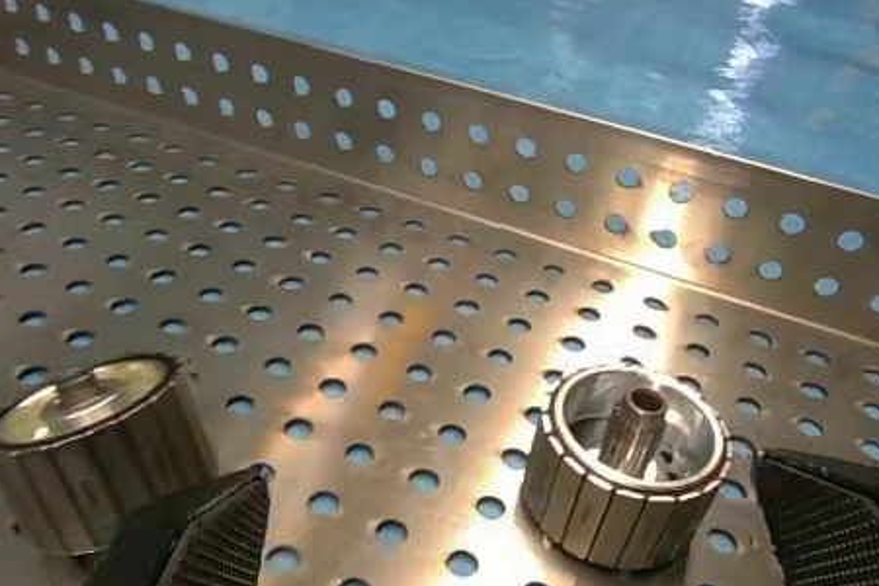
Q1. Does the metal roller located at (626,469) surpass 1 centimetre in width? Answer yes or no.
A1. yes

